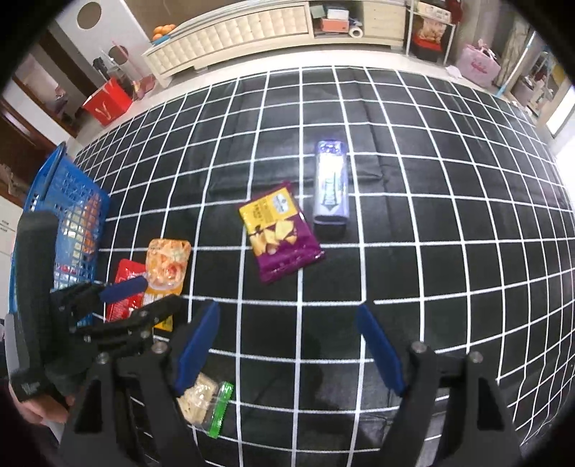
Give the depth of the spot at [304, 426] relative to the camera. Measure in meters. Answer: 0.139 meters
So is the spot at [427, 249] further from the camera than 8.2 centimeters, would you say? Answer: yep
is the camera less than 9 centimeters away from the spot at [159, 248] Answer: nope
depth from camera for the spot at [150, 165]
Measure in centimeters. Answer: 25.9 centimeters
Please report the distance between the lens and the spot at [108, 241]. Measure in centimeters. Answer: 23.6 centimeters
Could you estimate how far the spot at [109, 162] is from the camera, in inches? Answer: 11.7 inches
